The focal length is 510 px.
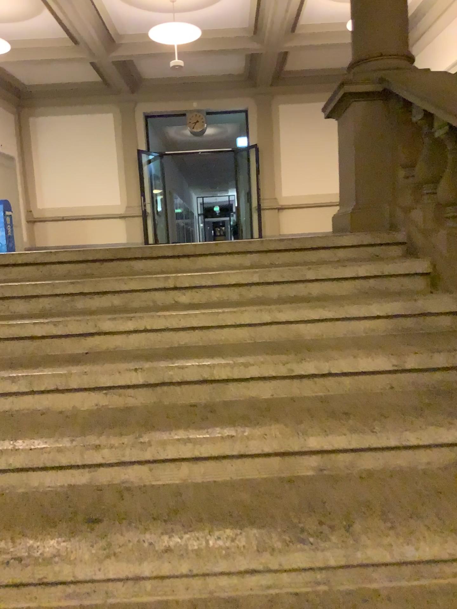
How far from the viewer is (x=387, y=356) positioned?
1967 millimetres

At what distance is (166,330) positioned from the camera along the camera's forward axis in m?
2.23

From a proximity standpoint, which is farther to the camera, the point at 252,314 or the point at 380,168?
the point at 380,168

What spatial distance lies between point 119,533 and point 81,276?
1.64 metres

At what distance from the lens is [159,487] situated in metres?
1.58

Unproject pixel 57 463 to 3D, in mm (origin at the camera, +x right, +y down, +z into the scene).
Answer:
(-542, 528, 1609)

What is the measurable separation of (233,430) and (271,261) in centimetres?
131

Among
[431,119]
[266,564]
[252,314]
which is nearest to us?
[266,564]

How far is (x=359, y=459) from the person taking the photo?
1.62 meters

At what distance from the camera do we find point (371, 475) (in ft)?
5.18

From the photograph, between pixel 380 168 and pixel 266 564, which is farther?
pixel 380 168

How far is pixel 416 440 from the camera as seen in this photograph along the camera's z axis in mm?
1586

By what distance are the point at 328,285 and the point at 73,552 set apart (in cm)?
168

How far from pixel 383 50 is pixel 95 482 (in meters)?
2.99

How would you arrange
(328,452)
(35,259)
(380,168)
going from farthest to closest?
(380,168), (35,259), (328,452)

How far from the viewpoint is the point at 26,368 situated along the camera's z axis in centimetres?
205

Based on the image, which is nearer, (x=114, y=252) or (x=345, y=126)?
(x=114, y=252)

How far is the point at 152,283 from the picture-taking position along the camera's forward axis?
2564 millimetres

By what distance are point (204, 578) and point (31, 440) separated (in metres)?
0.73

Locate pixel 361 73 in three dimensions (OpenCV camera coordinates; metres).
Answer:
(0.80, -1.34, 3.02)

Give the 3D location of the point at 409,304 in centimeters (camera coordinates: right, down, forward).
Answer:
(83, 3, 231)

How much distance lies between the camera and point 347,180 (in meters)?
3.32

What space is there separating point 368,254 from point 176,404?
1.45 meters
